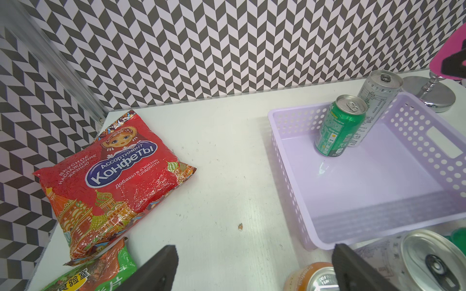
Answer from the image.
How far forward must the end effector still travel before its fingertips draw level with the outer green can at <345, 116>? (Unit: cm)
22.7
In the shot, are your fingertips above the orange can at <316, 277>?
yes
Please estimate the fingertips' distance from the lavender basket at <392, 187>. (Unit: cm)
37.7
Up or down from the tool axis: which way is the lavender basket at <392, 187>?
down
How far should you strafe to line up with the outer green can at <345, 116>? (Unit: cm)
right 17.4
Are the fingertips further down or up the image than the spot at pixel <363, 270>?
up
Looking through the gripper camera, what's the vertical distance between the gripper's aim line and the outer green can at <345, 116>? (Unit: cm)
up 1.6
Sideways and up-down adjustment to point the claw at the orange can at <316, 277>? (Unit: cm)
right 6.7; down 8.3
